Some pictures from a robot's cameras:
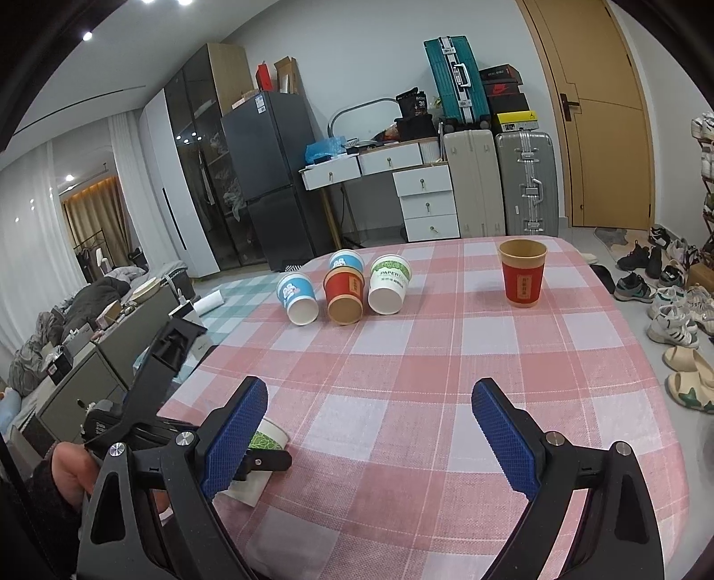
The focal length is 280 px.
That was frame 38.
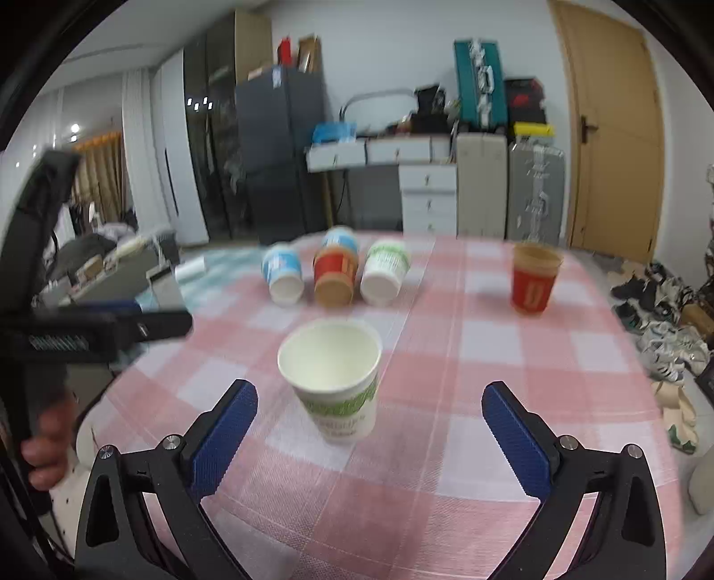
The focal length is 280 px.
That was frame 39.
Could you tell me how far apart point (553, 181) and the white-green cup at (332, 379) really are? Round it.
65 inches
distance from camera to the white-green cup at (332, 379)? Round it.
9 inches
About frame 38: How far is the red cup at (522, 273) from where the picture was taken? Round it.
13 inches
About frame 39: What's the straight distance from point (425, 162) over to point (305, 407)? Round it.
65 inches
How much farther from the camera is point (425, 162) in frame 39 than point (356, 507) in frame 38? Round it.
50 inches
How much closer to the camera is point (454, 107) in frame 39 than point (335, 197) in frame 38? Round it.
33 inches
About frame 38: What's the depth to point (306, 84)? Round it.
69 inches
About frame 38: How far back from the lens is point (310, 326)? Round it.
18 inches
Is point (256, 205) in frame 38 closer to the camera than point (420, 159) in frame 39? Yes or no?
no
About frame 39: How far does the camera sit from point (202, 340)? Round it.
14 inches
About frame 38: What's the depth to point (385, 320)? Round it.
17 inches
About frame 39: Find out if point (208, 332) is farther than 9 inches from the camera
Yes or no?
yes
